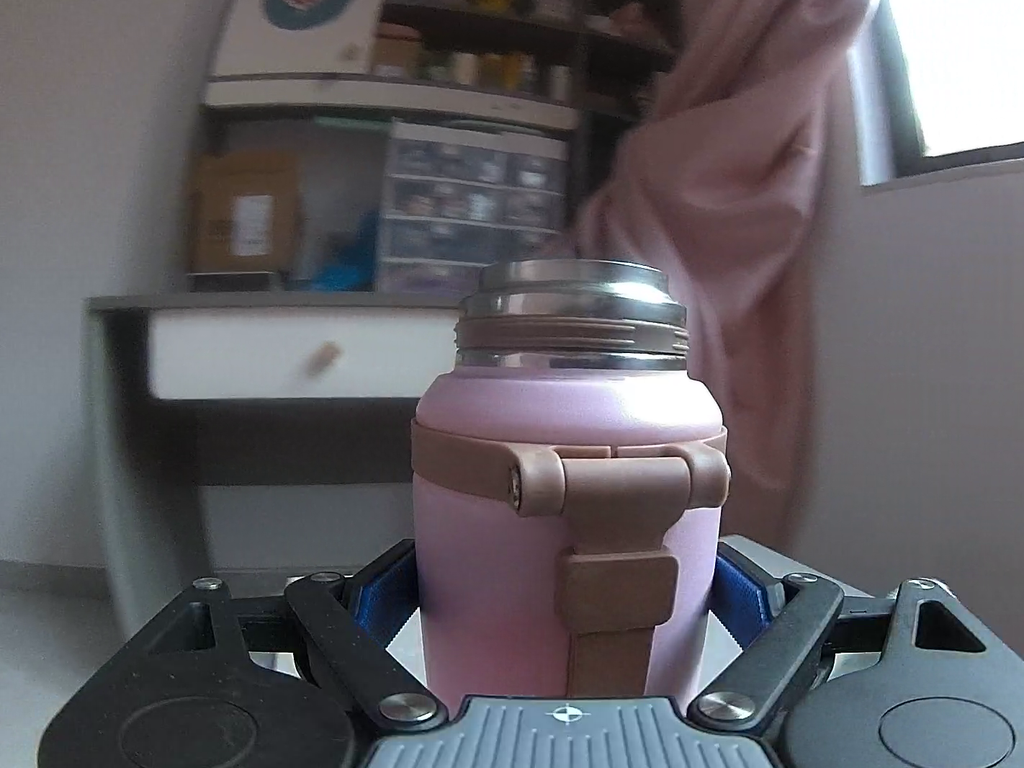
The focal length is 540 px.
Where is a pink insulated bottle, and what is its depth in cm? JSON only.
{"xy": [569, 486], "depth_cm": 9.0}
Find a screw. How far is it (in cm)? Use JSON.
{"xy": [402, 707], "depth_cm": 6.0}
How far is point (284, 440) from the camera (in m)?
1.148
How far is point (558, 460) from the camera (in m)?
0.090
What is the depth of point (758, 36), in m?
0.776
